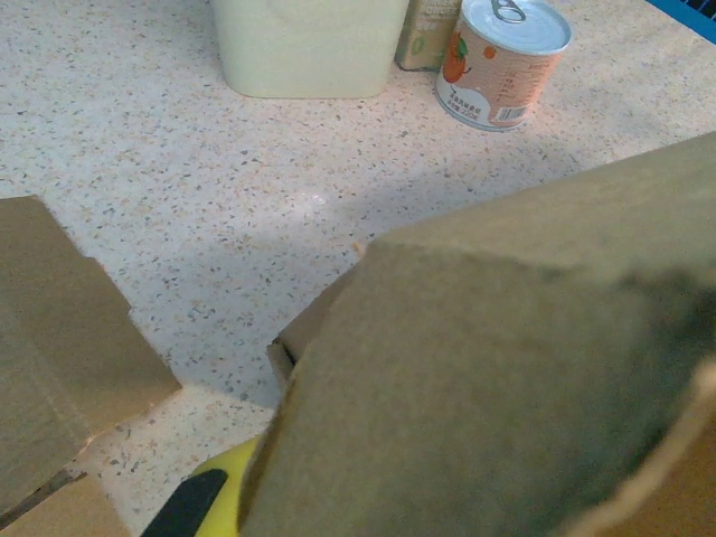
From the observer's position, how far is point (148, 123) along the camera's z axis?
0.270 meters

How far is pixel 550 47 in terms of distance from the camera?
274mm

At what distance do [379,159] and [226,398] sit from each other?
17.3 centimetres

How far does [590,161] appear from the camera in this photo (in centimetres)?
31.4

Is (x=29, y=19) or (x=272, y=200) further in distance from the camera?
(x=29, y=19)

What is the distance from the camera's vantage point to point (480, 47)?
27.4cm

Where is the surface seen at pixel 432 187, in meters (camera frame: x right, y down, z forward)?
(0.047, -0.051, 0.277)

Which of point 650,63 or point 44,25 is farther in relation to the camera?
point 650,63

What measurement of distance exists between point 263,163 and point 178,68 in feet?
0.355

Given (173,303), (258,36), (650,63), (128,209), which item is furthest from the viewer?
(650,63)

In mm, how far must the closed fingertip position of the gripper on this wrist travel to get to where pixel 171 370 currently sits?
130

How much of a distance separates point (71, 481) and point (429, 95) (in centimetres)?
31.3

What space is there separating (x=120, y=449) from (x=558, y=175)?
30.0cm

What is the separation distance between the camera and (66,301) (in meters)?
0.193

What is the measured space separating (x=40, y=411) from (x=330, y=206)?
16.6cm

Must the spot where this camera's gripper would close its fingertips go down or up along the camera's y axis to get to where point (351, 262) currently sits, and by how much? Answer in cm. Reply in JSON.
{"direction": "up", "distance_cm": 3.7}

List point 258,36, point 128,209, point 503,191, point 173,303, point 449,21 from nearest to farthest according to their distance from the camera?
point 173,303, point 128,209, point 258,36, point 503,191, point 449,21

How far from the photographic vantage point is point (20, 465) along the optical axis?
0.499ft

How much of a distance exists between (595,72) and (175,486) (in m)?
0.441

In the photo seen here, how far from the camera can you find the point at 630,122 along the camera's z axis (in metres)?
0.349

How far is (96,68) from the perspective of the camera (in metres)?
0.290

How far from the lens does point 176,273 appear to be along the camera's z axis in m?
0.218

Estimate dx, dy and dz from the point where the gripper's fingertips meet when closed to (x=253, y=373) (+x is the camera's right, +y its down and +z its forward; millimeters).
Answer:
(-49, 13, 104)

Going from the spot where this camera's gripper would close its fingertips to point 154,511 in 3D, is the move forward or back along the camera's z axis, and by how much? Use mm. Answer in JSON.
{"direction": "forward", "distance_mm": 70}

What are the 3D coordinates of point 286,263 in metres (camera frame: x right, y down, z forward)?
(-0.037, -0.002, 0.231)

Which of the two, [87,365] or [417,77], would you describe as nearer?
[87,365]

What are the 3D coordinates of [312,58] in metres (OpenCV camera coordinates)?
(-0.029, -0.134, 0.278)
